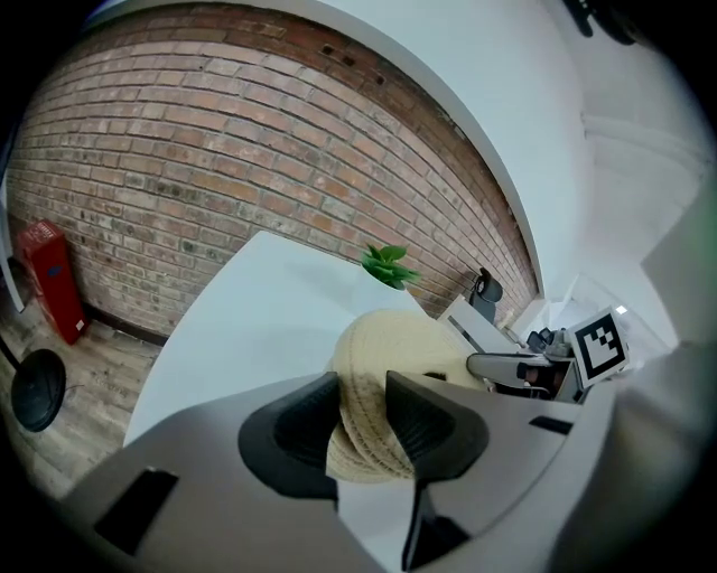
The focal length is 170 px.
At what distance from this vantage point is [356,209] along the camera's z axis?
22.24 inches

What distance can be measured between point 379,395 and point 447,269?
3.017ft

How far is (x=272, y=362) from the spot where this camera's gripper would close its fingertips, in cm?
14.7

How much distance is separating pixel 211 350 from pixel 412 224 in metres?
0.726

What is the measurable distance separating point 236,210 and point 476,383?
70.6 cm

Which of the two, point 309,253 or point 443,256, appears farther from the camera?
point 443,256

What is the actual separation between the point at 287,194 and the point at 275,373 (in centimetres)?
51.2

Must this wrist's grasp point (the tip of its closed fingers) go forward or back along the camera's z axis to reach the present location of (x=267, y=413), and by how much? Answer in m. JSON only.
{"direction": "back", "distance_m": 0.060}

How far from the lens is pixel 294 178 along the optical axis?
450 mm

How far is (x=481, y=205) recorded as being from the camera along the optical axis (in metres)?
0.702

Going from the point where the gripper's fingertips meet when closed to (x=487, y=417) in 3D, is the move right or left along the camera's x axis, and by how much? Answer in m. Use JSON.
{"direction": "right", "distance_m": 0.036}

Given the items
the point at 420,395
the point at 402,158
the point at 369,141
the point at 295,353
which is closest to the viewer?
the point at 420,395

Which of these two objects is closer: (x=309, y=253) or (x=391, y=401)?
(x=391, y=401)

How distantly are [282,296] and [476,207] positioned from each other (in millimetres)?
930

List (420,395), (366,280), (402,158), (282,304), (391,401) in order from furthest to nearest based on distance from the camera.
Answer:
1. (402,158)
2. (366,280)
3. (282,304)
4. (391,401)
5. (420,395)

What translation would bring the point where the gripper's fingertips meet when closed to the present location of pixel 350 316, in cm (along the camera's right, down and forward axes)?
(-3.0, 0.4, 24.3)

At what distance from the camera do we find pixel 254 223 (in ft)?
1.582

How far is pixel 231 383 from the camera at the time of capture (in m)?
0.140

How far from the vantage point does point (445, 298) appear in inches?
39.72

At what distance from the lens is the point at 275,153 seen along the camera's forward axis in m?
0.392

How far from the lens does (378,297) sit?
320 mm

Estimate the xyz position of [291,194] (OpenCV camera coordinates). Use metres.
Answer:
(-0.217, -0.300, 0.473)

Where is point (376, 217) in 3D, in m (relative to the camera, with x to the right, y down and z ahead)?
(0.061, -0.267, 0.603)

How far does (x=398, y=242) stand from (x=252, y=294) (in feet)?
1.918

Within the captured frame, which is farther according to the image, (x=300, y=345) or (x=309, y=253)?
(x=309, y=253)

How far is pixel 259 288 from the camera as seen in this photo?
283mm

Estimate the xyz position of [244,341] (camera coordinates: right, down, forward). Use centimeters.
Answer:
(-14.9, 6.8, 18.8)
